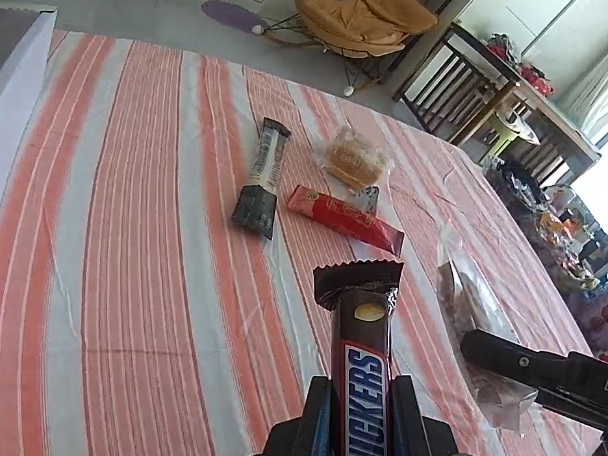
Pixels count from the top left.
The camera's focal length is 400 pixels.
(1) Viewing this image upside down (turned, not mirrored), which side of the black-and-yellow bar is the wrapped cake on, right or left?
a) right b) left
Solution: b)
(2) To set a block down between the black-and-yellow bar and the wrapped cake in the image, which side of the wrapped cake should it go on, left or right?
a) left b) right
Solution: a)
